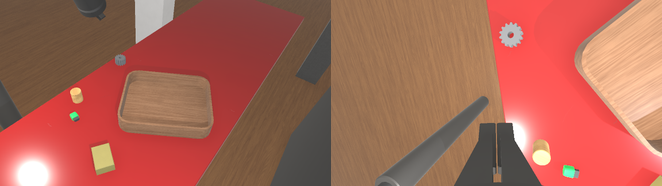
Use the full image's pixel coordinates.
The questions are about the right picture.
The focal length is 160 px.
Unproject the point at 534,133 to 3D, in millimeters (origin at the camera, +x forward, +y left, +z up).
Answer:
(325, -77, -82)

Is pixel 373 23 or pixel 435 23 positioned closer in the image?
pixel 435 23

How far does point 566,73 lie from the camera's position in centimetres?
28.5

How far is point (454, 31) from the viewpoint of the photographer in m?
1.167

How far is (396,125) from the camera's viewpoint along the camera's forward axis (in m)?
1.500

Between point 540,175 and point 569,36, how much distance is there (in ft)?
0.929

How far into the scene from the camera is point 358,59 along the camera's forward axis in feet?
4.671

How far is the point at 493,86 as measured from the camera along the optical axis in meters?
1.198

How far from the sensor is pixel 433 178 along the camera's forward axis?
1.549 metres

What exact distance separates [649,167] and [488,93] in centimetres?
99.7

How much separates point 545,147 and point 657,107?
7.57 inches

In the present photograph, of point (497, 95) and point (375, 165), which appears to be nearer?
point (497, 95)

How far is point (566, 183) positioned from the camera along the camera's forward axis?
0.335 meters

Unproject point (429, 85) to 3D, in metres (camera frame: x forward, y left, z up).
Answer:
(1.320, 0.548, 0.061)

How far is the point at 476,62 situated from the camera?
118.5 cm

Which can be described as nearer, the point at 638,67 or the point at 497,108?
the point at 638,67

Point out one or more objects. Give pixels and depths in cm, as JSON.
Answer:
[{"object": "plug", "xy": [570, 171], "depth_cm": 31.1}, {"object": "cylinder", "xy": [541, 152], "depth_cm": 28.9}, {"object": "gear", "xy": [508, 33], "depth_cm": 26.9}]

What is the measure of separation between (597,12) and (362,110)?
6.441 feet
